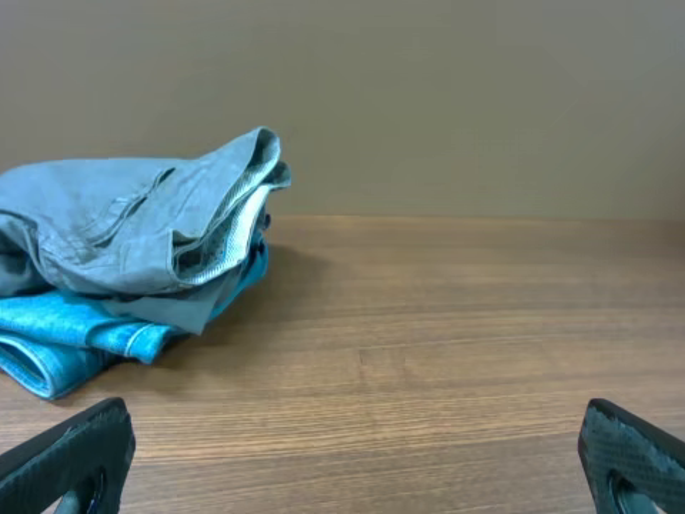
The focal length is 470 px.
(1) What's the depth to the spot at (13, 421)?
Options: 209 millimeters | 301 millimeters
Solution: 301 millimeters
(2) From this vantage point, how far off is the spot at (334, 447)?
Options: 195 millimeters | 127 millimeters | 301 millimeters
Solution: 301 millimeters
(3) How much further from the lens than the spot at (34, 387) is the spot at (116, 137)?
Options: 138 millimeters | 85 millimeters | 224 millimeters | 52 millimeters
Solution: 224 millimeters
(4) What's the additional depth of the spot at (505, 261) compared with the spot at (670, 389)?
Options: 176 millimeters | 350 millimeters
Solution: 176 millimeters
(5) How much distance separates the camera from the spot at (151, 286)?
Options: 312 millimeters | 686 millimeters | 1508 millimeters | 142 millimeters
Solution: 312 millimeters
